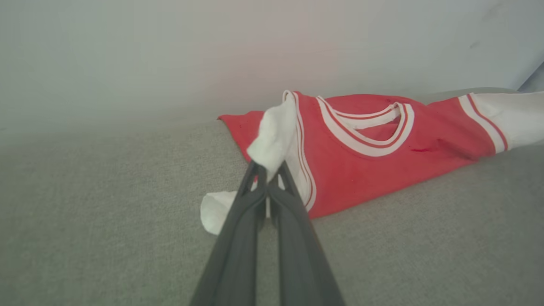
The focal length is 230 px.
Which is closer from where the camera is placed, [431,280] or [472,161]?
[431,280]

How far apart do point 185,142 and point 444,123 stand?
31.8 cm

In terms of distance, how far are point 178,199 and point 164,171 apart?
41 millimetres

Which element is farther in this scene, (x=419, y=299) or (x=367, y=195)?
(x=367, y=195)

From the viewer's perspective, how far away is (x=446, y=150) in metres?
0.274

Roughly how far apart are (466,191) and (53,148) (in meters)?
0.455

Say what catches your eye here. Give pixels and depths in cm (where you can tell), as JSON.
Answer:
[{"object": "pale wall", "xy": [212, 43]}, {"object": "garment", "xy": [367, 165], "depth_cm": 25.4}]

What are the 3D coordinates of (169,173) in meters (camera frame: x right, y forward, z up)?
(-0.101, 0.229, -0.020)

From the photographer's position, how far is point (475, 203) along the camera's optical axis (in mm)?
235

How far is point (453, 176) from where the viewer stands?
260mm

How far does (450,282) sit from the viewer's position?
0.178 meters

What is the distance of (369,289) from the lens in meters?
0.170

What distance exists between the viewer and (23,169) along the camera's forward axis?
220 mm

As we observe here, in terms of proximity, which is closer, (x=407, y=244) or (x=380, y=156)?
(x=407, y=244)

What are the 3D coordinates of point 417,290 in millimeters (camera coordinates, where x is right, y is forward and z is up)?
(111, 172, -105)

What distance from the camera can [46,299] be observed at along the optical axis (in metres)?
0.147

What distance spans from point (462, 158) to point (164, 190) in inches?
13.41

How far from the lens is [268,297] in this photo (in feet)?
0.526
